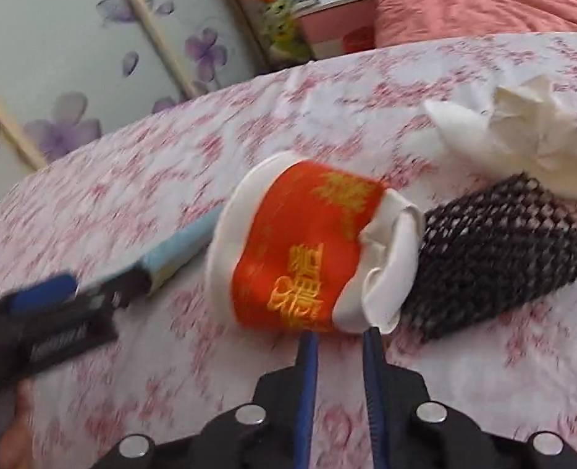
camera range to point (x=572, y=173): 14.1 cm
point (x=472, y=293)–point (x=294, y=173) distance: 9.0 cm
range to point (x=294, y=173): 16.5 cm
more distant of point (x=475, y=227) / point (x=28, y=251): Point (x=28, y=251)
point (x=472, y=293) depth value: 13.1 cm
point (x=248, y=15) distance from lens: 203.2 cm
